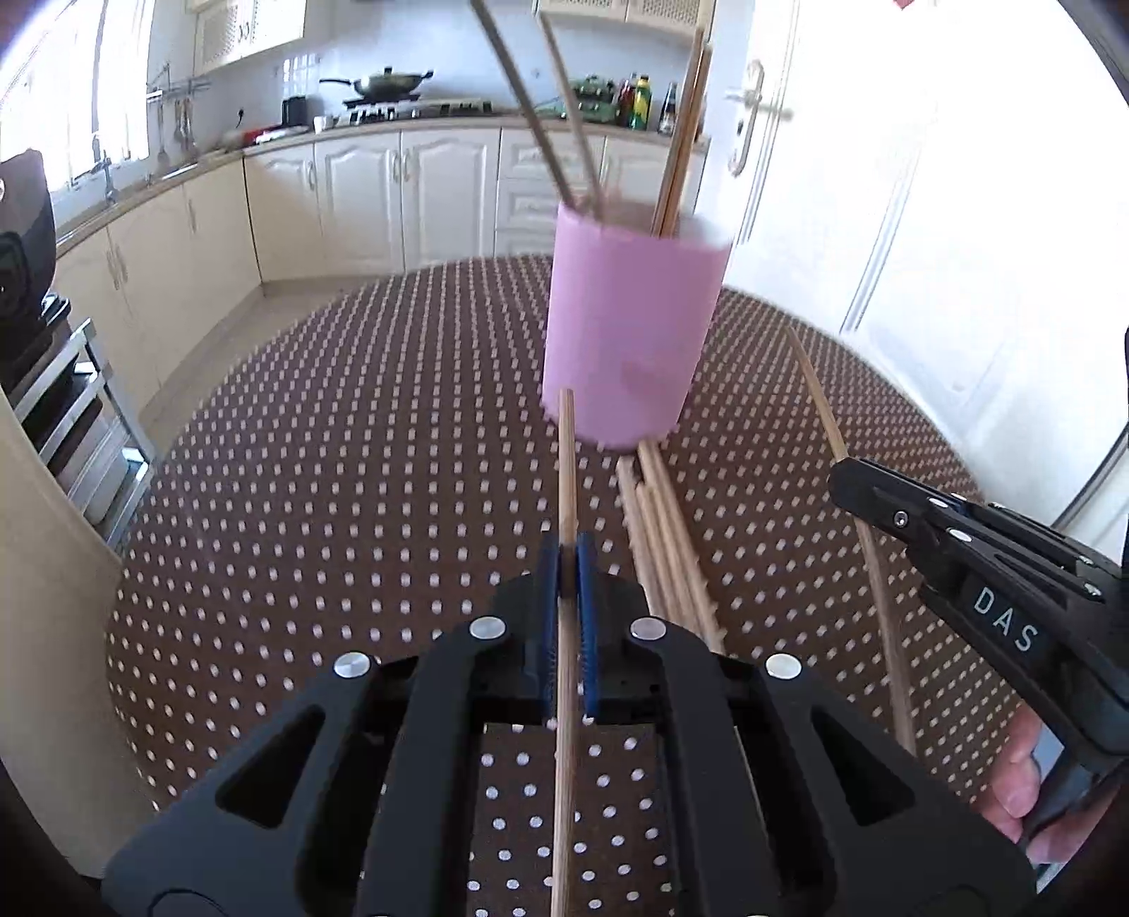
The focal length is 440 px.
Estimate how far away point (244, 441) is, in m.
0.189
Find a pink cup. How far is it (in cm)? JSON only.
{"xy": [633, 300], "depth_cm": 16.6}
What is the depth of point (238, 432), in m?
0.193
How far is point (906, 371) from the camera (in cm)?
38.9
